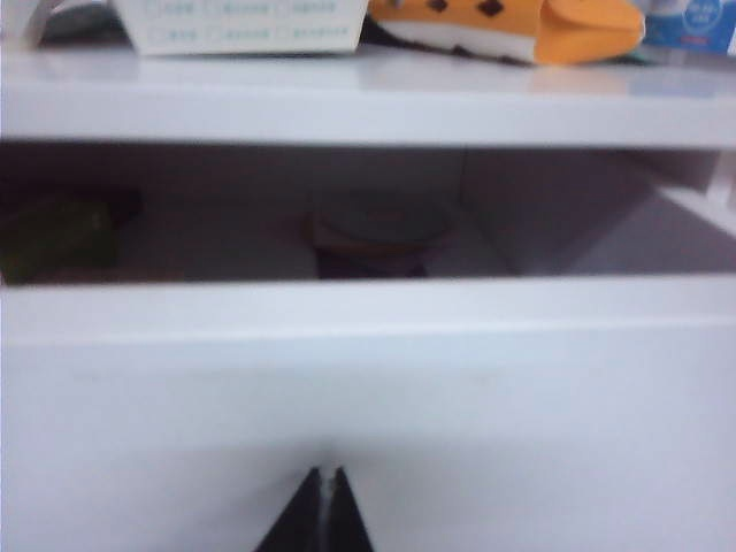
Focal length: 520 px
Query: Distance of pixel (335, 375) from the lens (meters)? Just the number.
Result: 0.095
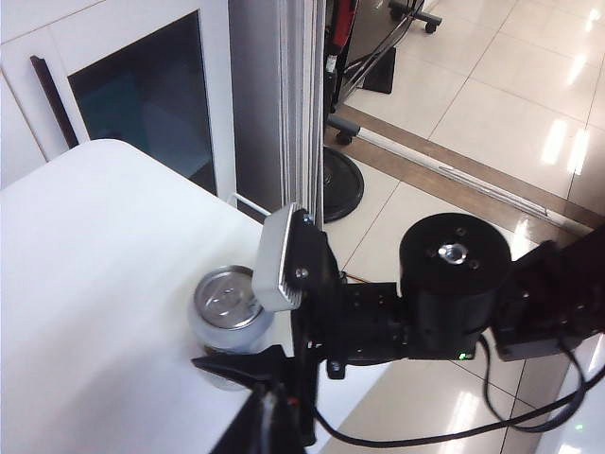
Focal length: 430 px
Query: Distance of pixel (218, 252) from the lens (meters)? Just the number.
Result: 0.477
